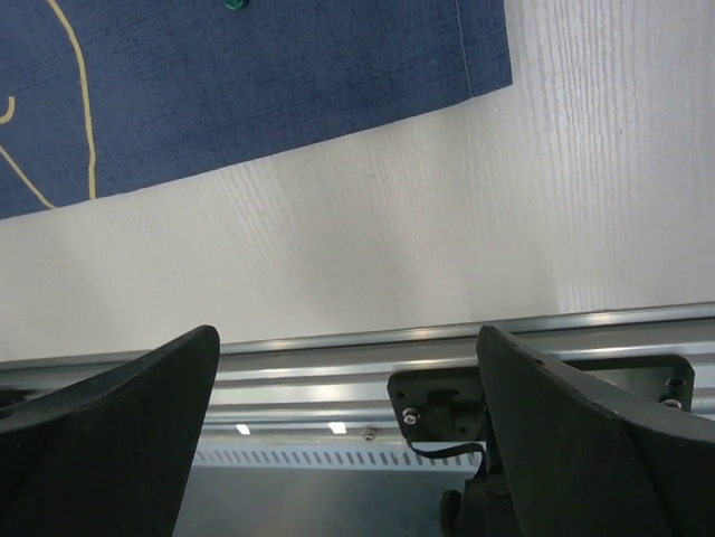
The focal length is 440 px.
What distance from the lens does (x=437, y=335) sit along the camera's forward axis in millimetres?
310

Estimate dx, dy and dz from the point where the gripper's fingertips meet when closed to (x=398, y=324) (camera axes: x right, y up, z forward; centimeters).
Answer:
(3.3, -1.7, 16.1)

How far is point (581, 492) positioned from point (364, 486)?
376 mm

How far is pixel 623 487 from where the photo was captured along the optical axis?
6.9cm

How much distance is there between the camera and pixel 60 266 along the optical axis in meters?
0.347

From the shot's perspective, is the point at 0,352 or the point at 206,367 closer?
the point at 206,367

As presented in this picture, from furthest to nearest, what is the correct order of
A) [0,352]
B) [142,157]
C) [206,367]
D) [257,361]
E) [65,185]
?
[0,352] > [257,361] > [65,185] > [142,157] > [206,367]

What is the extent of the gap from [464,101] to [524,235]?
0.278 ft

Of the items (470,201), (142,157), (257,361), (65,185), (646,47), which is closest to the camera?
(646,47)

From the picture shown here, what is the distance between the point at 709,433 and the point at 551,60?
19.2 cm

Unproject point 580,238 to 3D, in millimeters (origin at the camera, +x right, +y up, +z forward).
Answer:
(127, 19, 248)

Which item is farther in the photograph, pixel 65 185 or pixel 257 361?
pixel 257 361

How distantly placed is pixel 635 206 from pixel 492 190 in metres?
0.075

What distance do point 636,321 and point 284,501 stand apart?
384 mm

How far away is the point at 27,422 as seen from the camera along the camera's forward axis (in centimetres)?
6.8

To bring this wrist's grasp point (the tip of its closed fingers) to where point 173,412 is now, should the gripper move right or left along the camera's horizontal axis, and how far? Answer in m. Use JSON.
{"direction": "left", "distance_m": 0.044}

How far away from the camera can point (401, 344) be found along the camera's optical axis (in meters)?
0.322

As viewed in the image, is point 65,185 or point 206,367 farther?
point 65,185

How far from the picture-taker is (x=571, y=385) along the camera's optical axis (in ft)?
0.299

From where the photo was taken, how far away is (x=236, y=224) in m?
0.290

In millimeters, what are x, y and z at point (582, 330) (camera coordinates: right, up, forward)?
(150, -39, 289)

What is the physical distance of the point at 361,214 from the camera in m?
0.268

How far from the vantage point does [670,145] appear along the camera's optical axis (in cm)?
21.3

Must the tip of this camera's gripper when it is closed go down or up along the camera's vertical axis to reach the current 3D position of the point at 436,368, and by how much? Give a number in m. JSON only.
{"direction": "down", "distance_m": 0.051}

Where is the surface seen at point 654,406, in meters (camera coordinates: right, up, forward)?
(0.055, -0.025, 0.081)

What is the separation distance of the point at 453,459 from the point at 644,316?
0.190 m

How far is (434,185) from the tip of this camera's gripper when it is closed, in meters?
0.130
